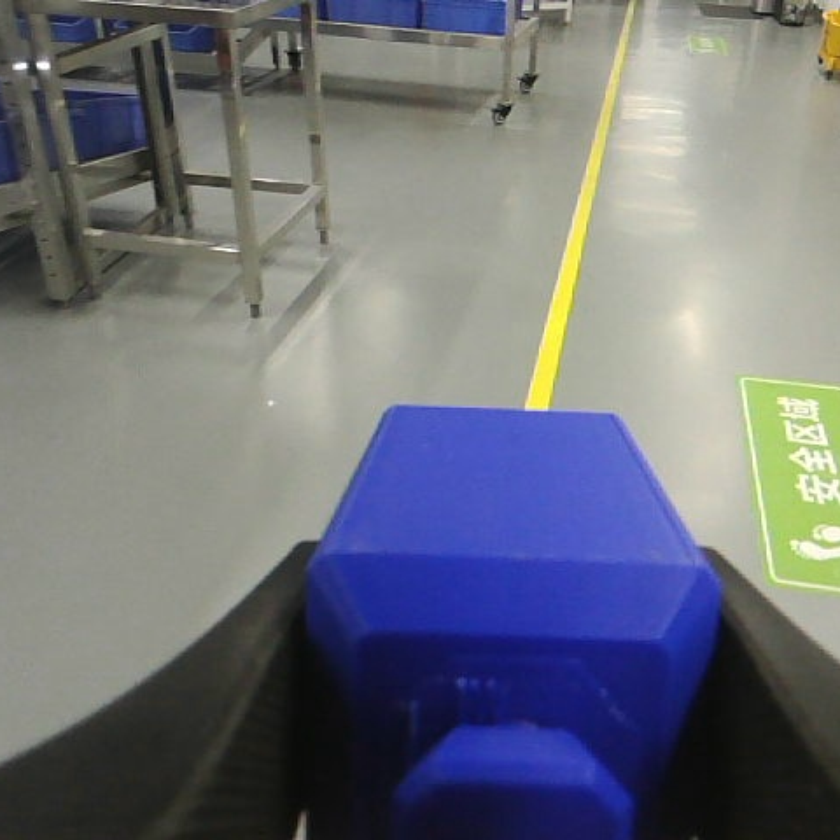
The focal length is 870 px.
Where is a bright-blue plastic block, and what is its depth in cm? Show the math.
Location: (508, 573)
Edges: (308, 629), (718, 587)
Size in the image = √((718 − 308)² + (629 − 587)²) = 412 px
Actual size ≈ 4.5 cm
Distance from the camera = focal length × actual size ÷ size in the image = 870 × 4.5 ÷ 412 = 9.5 cm
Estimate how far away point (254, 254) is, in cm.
229.1
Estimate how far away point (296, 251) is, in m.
2.770
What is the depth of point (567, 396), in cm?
209.5
